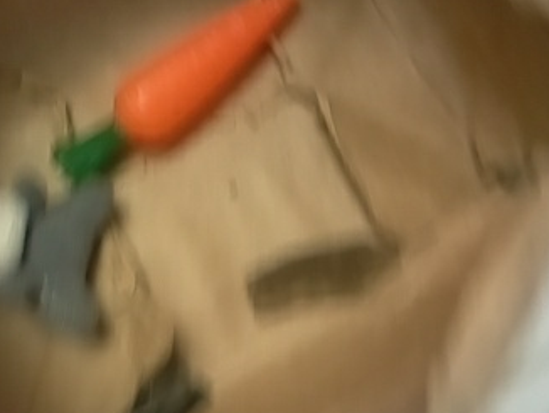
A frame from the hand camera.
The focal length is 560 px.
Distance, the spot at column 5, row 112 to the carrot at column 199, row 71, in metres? roughly 0.085 metres
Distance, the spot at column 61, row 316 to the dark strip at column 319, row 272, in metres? roughly 0.107 metres
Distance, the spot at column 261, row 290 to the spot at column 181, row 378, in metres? roughly 0.049 metres
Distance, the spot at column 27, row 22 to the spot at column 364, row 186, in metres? roughly 0.160 metres
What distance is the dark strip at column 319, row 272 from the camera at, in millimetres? Close to 237 millimetres.
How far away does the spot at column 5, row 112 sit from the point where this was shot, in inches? Around 9.0 inches.
